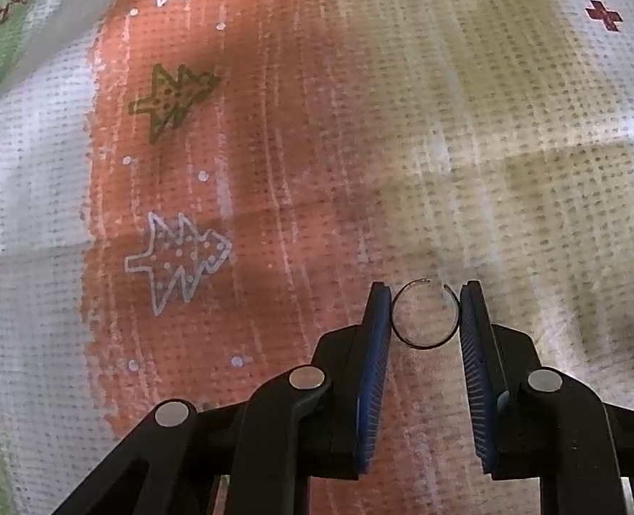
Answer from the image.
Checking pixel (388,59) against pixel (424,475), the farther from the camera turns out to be pixel (388,59).
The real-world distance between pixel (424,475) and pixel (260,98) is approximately 14.2 centimeters.
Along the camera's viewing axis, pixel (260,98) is 15.7 centimeters out.
